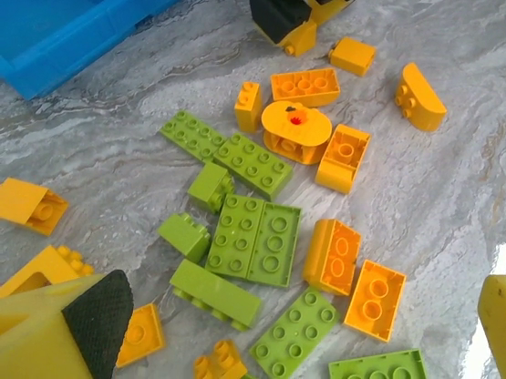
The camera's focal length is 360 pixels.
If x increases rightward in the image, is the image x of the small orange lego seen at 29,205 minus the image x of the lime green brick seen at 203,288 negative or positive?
Negative.
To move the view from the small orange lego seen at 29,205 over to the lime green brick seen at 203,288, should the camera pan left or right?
Right.
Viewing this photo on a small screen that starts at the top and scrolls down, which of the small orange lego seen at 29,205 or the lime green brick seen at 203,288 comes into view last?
The lime green brick.
